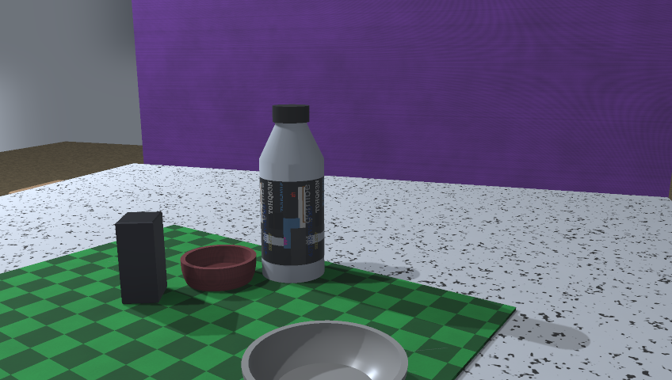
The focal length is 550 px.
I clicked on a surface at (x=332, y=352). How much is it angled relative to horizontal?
~43°
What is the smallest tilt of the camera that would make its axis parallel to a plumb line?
~77°
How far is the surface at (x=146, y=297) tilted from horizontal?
~90°
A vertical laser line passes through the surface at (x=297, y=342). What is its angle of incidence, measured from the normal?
~59°
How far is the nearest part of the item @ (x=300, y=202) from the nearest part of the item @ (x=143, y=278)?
~3 inches
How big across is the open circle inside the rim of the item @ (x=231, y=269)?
~2 inches
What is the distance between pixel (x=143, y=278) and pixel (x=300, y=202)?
~5 inches
